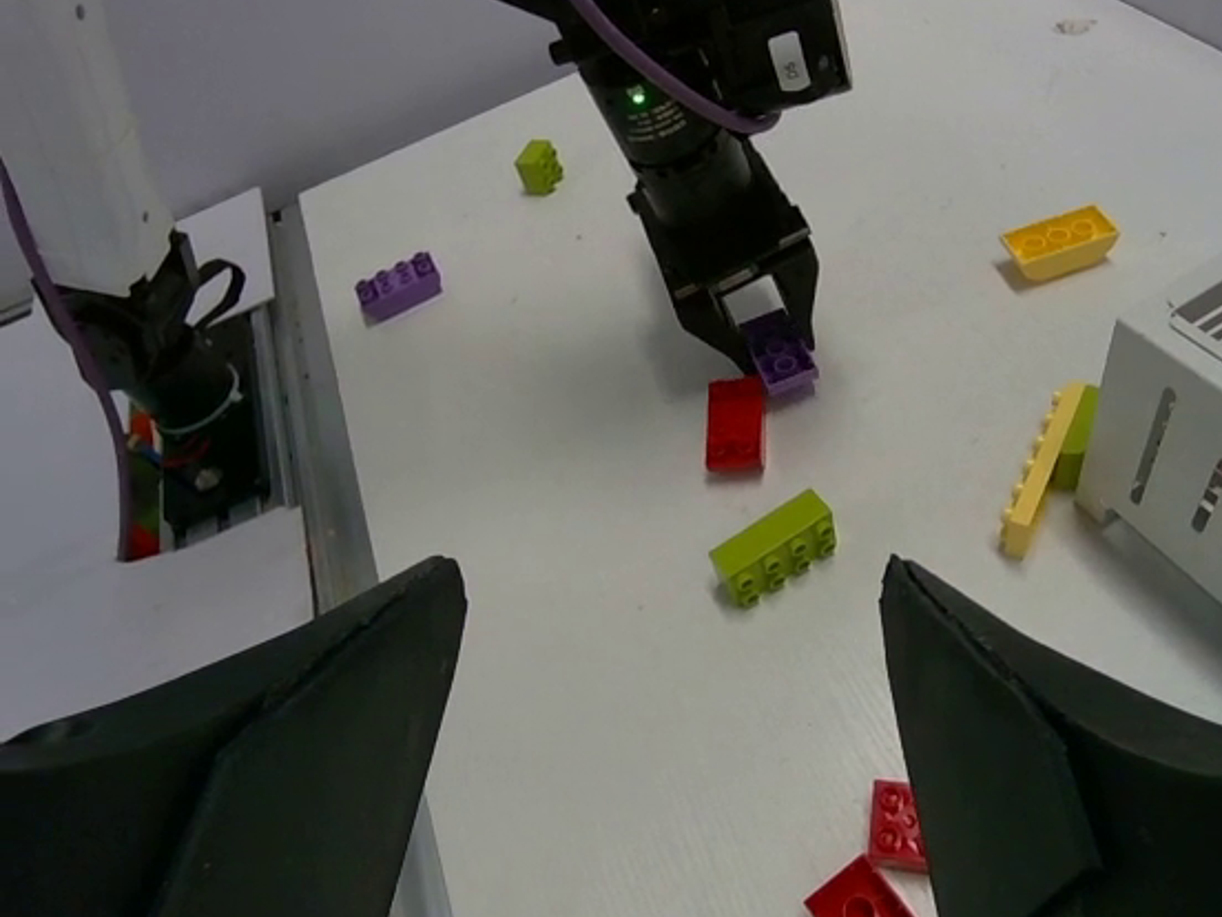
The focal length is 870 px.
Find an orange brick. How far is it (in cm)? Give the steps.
Position in the image: (1059, 240)
Opposite edges: (1012, 262), (1117, 227)
Size in pixels = √((1117 − 1012)² + (262 − 227)²) = 111 px
Actual size ≈ 7.1 cm
Depth = focal length × actual size ÷ size in pixels = 870 × 7.1 ÷ 111 = 55.6 cm
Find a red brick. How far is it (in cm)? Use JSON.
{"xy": [738, 424], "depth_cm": 50.3}
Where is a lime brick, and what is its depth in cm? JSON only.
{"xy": [775, 545], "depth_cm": 43.5}
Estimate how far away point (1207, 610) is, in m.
0.40
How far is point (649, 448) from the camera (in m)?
0.53
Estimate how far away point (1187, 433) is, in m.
0.34
